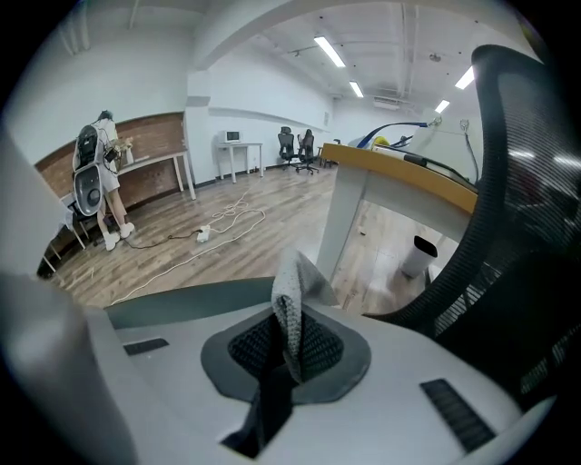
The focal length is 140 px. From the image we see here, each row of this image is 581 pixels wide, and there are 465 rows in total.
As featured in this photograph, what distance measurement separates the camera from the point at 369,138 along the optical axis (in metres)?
0.300

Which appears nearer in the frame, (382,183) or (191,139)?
(382,183)

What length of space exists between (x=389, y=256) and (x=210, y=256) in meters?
1.514

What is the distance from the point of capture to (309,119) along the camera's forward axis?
12.344 feet

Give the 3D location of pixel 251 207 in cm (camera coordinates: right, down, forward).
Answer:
(-51.4, -33.5, 166.8)

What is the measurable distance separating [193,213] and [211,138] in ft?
5.684

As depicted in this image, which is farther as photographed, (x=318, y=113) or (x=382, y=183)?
(x=318, y=113)

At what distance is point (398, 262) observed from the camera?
1005 millimetres

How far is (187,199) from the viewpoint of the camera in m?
1.812

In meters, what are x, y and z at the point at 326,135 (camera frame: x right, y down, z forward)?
(1.460, -4.153, 4.955)

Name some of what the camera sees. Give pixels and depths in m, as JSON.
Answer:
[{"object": "cloth", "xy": [291, 305], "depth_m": 0.084}]

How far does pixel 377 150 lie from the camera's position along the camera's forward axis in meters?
0.235

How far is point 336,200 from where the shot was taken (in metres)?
0.223

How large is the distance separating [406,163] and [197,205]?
83.17 inches

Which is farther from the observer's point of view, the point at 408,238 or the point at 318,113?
the point at 318,113

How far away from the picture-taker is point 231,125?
7.446ft

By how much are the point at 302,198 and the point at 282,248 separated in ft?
3.770

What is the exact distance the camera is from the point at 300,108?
3272mm
